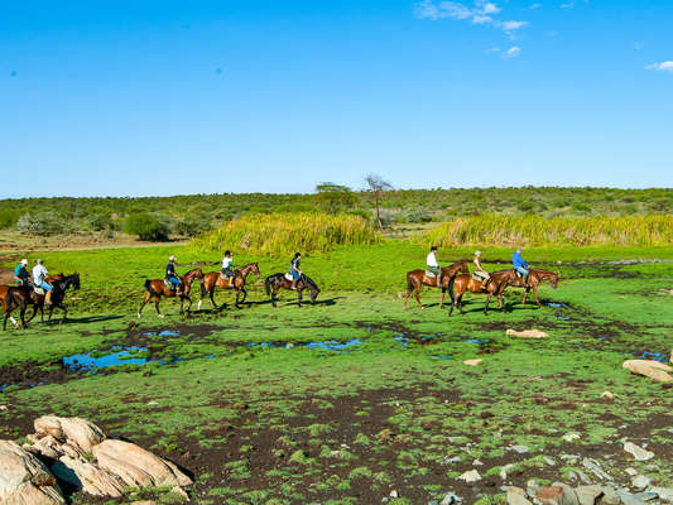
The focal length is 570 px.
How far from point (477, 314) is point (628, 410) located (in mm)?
8812

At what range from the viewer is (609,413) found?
795cm

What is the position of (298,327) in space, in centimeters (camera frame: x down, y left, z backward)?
(204, 103, -1550)

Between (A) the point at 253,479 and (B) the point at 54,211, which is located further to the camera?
(B) the point at 54,211

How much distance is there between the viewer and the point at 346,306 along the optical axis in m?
18.9

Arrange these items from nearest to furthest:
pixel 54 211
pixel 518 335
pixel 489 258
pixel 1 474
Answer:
pixel 1 474 < pixel 518 335 < pixel 489 258 < pixel 54 211

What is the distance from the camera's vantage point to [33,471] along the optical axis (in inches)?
216

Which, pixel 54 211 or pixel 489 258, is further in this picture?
pixel 54 211

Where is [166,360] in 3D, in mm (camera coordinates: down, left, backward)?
(2295, 3623, -12098)

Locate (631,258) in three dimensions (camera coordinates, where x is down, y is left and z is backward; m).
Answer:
(0.30, -15.32, -30.00)

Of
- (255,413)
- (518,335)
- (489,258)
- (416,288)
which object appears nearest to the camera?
(255,413)

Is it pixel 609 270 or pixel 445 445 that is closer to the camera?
pixel 445 445

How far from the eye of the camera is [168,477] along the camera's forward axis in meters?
6.15

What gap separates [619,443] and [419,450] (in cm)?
236

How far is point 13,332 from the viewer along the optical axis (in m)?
15.3

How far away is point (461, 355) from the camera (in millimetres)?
11879

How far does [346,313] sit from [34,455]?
11988 millimetres

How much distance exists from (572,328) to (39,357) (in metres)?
12.5

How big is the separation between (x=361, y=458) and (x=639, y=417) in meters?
3.89

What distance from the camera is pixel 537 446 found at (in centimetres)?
691

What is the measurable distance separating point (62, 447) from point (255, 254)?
25.9 meters

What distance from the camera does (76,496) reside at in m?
5.76

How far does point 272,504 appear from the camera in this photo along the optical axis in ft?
18.8
